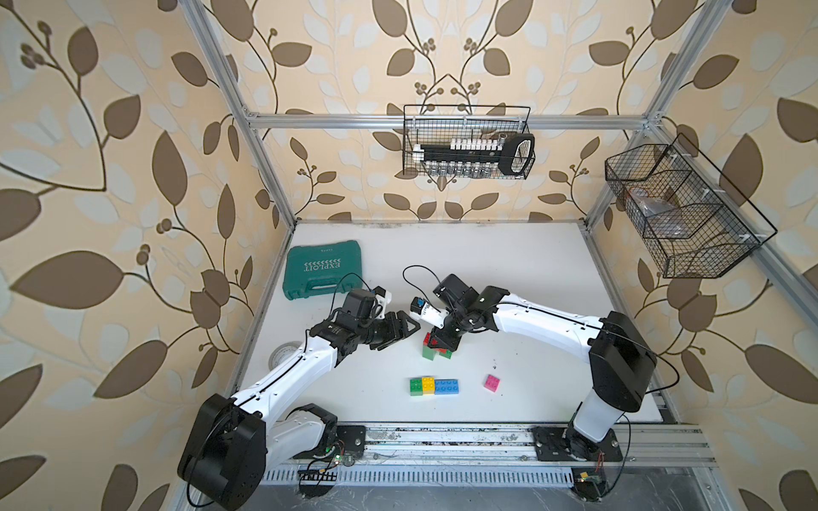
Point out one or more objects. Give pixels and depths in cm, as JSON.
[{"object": "yellow lego brick", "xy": [428, 382], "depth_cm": 81.6}, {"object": "green lego brick front row", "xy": [415, 384], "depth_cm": 81.6}, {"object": "blue lego brick", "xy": [442, 387], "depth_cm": 82.7}, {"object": "aluminium front rail", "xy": [409, 444], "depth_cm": 76.7}, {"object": "green plastic tool case", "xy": [317, 270], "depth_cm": 102.8}, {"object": "pink lego brick", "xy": [491, 383], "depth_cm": 83.0}]
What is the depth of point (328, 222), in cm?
125.2
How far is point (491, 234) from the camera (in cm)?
122.4
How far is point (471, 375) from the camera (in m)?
0.87
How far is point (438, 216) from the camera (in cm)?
124.9
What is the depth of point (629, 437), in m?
0.73
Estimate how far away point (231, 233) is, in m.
0.90
